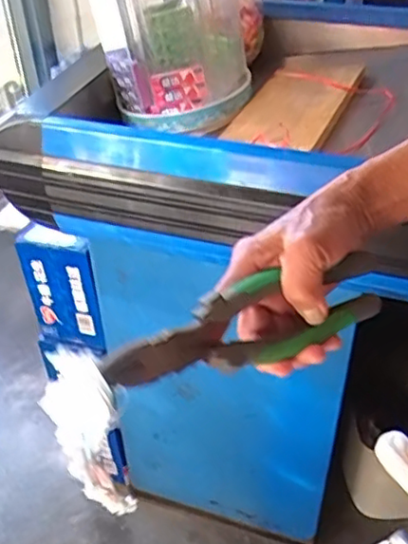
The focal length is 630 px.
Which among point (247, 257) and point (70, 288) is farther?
point (70, 288)

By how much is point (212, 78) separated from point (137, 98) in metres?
0.110

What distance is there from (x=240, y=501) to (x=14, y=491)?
50.2 centimetres

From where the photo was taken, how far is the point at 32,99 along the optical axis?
0.874 m

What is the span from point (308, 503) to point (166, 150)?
0.707 meters

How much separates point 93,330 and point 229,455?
1.075 ft

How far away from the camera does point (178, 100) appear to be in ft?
2.971

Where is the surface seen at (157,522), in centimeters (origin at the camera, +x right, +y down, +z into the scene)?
(-9.5, 51.6, 125.5)

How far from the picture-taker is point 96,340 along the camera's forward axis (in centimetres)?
104.7

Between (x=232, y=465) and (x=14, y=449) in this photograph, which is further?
(x=14, y=449)

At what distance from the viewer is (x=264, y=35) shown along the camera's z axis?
108.3cm

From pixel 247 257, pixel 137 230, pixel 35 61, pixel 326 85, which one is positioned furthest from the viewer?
pixel 35 61

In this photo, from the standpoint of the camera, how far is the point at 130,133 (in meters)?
0.736

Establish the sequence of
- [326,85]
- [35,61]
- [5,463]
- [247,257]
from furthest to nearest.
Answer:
[35,61], [5,463], [326,85], [247,257]

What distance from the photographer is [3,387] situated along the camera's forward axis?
1549mm

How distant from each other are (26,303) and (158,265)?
1049 millimetres

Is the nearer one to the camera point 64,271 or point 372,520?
point 64,271

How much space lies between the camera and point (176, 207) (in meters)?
0.738

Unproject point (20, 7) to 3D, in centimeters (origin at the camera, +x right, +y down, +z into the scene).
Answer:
(-58.0, -83.1, 203.0)

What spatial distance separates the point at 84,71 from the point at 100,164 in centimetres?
26.8

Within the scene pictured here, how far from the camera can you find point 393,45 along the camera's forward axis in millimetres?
1054

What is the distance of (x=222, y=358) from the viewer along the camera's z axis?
0.394m

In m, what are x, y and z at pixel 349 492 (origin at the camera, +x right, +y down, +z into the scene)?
(0.296, 0.448, 1.251)
